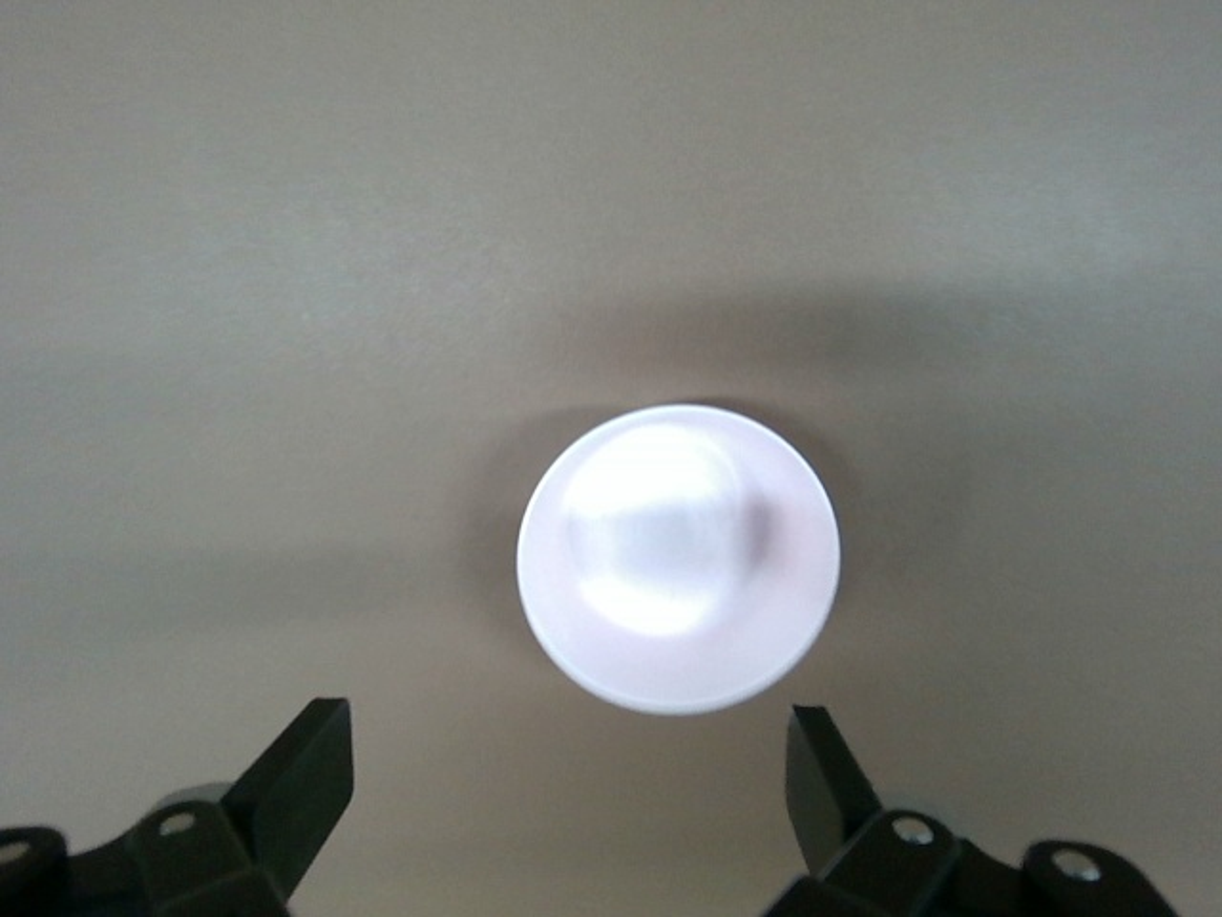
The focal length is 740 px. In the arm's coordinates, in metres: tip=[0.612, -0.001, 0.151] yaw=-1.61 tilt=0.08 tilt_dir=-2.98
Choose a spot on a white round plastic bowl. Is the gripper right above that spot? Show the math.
White round plastic bowl: pixel (680, 543)
Where the gripper would land: (585, 560)
Offset right in the image: about 0.039 m
Offset up in the image: about 0.006 m
Image right, in the arm's axes = (cos(yaw), sin(yaw)) = (cos(-1.61), sin(-1.61)) = (-0.039, -0.999)
Image up, in the arm's axes = (-sin(yaw), cos(yaw)) = (0.999, -0.039)
Move = offset right * image right + offset up * image up = 0.039 * (-0.039, -0.999) + 0.006 * (0.999, -0.039) = (0.004, -0.039) m
New position = tip + move = (0.612, -0.001) + (0.004, -0.039) = (0.616, -0.040) m
Length of the move = sqrt(0.004^2 + (-0.039)^2) = 0.039 m
Lined up (within 0.02 m)? 0.039 >= 0.02, so no
